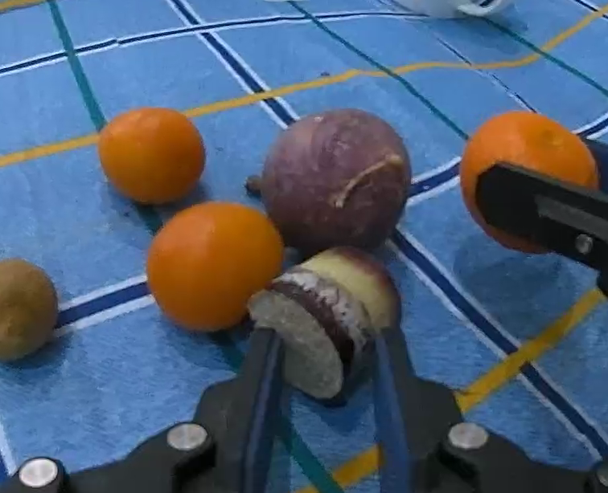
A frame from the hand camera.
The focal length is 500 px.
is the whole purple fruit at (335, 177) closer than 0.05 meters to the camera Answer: nope
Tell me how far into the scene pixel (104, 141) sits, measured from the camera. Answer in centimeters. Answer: Roughly 16.0 centimeters from the viewpoint.
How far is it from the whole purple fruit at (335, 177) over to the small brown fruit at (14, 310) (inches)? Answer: About 3.8 inches, straight-line.
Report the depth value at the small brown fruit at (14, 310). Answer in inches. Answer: The depth is 4.6 inches.
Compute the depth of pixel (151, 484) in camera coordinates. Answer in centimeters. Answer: 6.6 centimeters or so.
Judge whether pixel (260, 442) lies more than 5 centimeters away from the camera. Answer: yep
